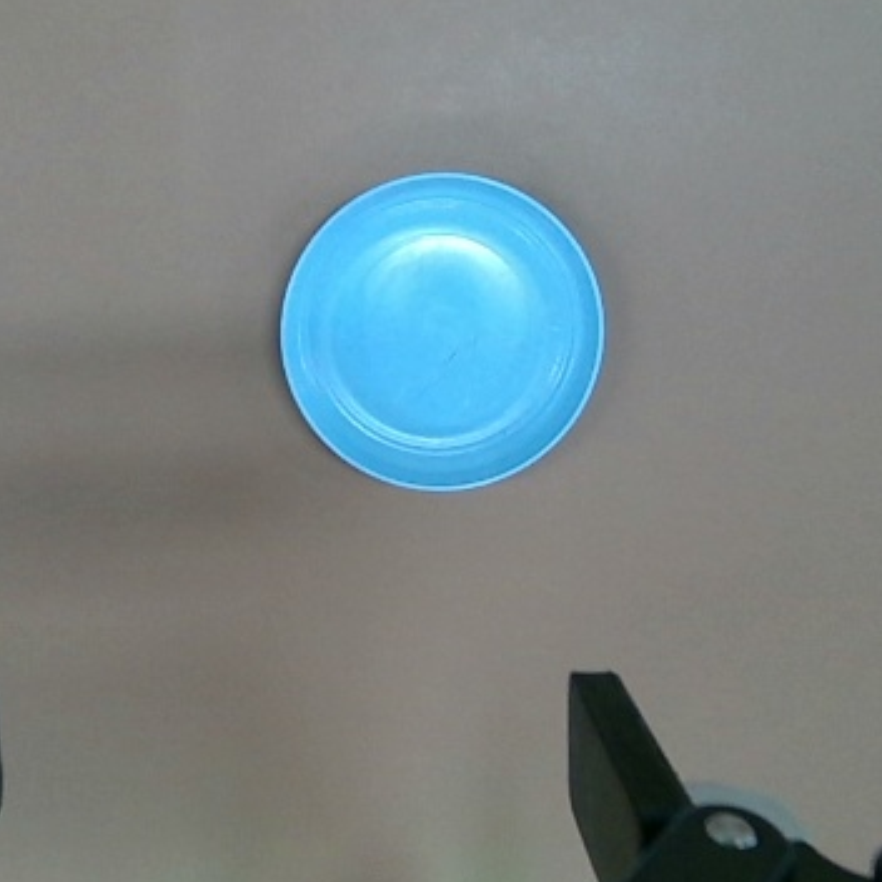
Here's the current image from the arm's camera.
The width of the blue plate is 7.9 inches.
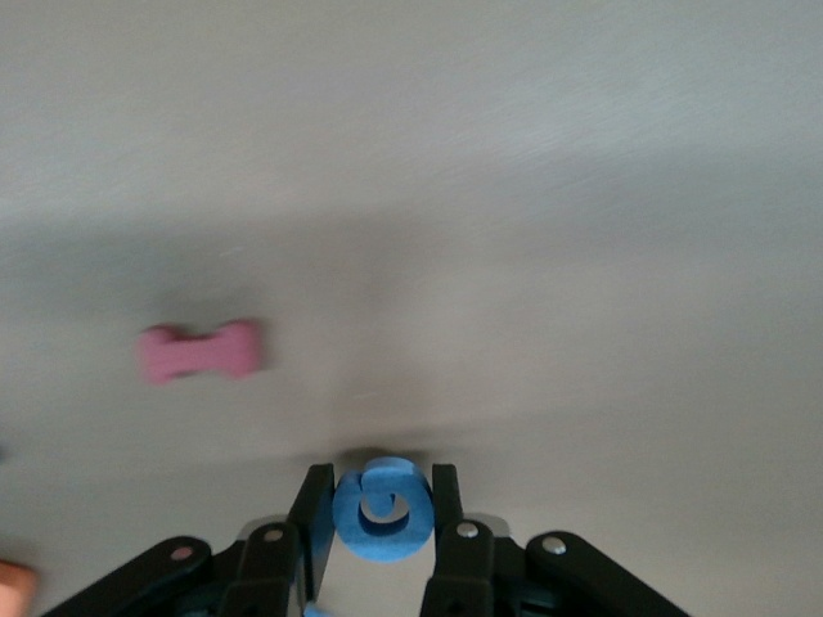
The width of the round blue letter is 1.2 inches.
